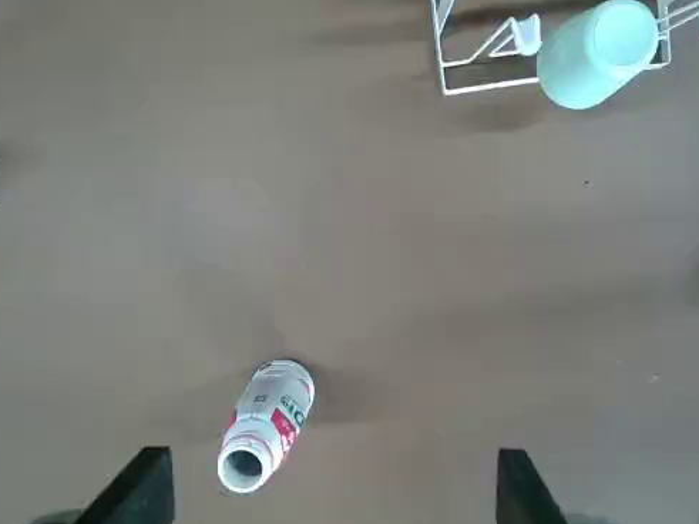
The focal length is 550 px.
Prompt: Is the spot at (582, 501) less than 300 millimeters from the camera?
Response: No

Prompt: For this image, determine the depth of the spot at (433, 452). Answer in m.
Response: 0.592

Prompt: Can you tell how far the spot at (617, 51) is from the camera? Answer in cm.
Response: 39.7

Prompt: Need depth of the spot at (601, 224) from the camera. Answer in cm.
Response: 56.9

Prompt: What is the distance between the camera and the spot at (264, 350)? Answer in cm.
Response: 59.0

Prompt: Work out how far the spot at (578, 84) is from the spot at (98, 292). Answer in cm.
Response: 50.5

